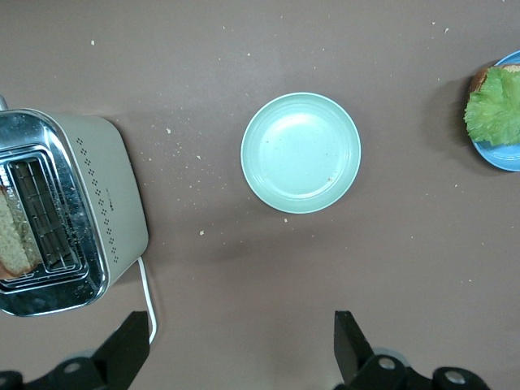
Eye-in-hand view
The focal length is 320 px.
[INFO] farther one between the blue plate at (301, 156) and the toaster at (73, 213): the blue plate
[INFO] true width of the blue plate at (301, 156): 198 mm
